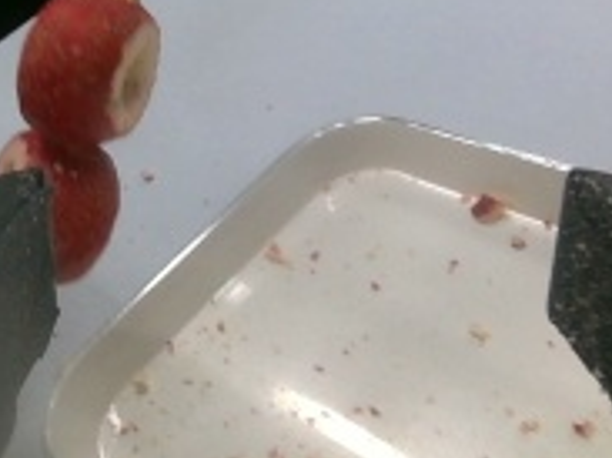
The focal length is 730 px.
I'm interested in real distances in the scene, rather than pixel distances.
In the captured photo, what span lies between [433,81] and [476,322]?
117 mm

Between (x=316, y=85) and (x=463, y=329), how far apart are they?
5.70 inches

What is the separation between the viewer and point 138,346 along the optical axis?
0.749 ft

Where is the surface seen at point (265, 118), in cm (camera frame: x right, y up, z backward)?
(-1.7, 4.7, -30.3)

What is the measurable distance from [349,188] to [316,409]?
8.3cm

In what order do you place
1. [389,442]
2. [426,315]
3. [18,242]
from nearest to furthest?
1. [18,242]
2. [389,442]
3. [426,315]

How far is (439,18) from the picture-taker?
0.311 meters

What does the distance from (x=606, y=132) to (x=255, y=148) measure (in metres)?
0.127

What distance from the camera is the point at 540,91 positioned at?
0.846 ft

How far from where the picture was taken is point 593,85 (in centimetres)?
25.1

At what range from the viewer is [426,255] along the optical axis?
220mm

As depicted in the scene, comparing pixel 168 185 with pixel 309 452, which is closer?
pixel 309 452

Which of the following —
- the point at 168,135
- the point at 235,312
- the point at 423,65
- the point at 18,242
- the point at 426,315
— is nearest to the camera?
the point at 18,242

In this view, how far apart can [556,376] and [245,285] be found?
0.097 metres

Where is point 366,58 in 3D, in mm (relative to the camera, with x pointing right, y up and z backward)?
(25, 73, -310)

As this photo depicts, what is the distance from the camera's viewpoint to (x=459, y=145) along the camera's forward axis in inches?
8.91

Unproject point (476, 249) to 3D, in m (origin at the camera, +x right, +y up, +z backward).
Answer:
(0.048, -0.005, -0.216)

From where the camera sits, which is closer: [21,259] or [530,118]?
[21,259]

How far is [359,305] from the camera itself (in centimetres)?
21.5

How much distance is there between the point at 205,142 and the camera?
0.307m

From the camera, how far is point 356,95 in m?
0.293

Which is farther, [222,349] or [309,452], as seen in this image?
[222,349]
